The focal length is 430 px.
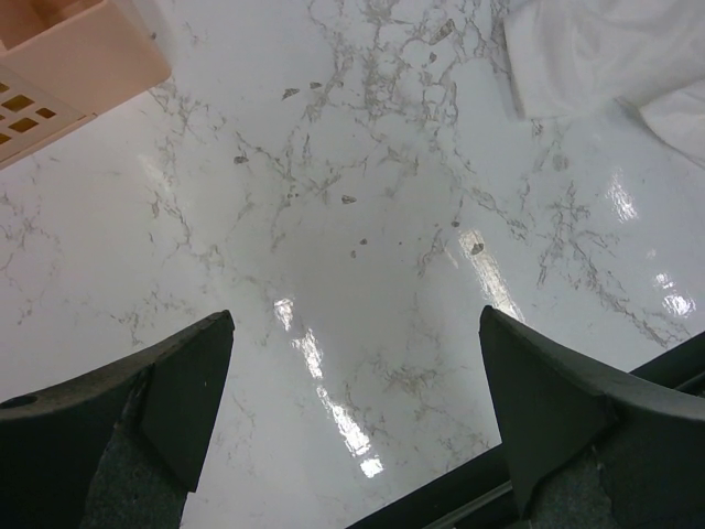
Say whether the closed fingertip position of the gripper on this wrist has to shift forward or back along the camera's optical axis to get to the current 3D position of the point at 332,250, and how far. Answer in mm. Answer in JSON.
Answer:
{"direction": "forward", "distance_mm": 173}

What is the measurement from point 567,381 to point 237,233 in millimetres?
273

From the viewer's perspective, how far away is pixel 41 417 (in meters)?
0.06

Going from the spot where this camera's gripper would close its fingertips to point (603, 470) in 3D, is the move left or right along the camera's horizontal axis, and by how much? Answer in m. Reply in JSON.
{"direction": "right", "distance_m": 0.044}

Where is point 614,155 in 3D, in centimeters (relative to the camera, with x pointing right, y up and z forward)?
(19.8, 8.5, 33.2)

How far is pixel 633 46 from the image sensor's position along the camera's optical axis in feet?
1.10

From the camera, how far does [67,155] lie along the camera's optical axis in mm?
317

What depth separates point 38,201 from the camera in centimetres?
31.5

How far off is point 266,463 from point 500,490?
0.588ft

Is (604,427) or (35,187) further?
(35,187)

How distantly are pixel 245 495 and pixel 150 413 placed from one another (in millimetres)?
268

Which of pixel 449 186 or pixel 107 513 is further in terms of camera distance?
pixel 449 186

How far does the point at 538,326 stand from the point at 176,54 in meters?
0.34

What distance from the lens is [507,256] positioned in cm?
32.7

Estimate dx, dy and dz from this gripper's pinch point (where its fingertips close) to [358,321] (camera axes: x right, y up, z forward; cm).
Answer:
(0.1, -2.2, 17.3)

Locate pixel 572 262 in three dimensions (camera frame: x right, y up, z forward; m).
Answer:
(0.164, 0.002, 0.329)

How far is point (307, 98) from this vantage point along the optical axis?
1.064 feet

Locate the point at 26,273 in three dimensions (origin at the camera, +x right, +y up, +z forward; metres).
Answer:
(-0.244, -0.006, 0.314)

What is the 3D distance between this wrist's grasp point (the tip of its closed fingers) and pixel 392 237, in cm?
18.2

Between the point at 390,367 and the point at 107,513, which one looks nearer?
the point at 107,513

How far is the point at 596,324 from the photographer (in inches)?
12.96

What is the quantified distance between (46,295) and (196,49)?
0.21 metres

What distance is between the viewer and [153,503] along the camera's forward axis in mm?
92

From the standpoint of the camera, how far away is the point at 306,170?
12.72 inches

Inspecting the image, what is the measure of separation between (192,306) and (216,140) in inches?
4.92
